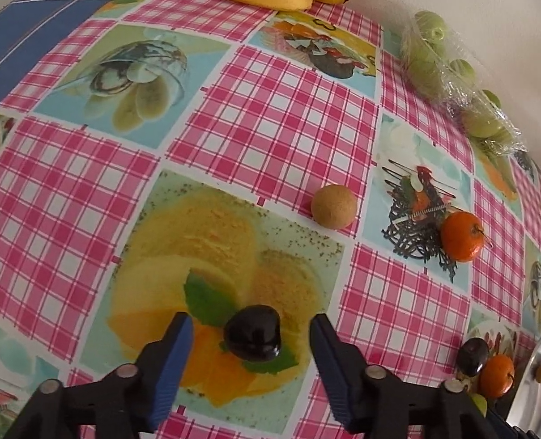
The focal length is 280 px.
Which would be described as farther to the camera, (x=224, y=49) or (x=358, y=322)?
(x=224, y=49)

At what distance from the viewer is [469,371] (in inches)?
5.42

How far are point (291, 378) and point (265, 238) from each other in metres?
0.08

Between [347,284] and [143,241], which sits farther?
[347,284]

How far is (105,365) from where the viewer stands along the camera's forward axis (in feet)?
0.34

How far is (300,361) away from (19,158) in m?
0.22

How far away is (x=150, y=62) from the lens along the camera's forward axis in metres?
0.17

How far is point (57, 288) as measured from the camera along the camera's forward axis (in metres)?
0.11

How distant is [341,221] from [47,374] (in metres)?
0.18

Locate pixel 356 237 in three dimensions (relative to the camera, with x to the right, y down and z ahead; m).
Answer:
(0.053, 0.010, 0.161)

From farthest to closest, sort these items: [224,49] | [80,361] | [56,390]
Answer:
[224,49] → [80,361] → [56,390]

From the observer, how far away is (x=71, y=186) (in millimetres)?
127

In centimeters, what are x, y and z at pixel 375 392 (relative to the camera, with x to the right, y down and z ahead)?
(3.2, 4.9, 6.5)

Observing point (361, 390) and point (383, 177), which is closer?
point (361, 390)

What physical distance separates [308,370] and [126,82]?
21.7 centimetres

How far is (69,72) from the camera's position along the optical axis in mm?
150

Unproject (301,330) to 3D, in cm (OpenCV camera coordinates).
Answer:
(1.7, 5.8, 13.5)

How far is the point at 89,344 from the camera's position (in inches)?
4.10

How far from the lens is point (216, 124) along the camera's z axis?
162mm

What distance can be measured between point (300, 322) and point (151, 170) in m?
0.12

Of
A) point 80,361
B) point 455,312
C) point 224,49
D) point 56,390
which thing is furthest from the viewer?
point 224,49

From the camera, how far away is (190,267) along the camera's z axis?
0.13 metres

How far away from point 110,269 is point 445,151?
279mm
